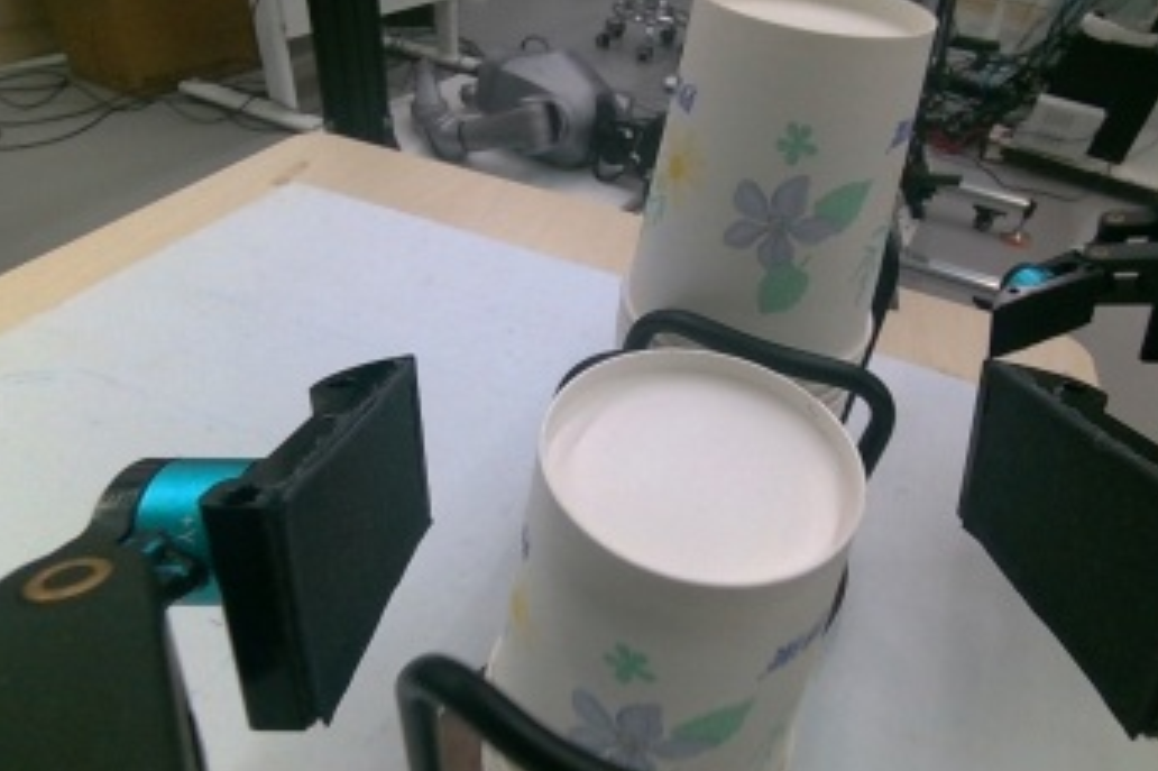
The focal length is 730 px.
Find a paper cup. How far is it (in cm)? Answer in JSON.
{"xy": [806, 58], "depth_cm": 14.5}
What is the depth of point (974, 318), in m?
0.461
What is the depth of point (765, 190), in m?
0.160
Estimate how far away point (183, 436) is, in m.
0.299
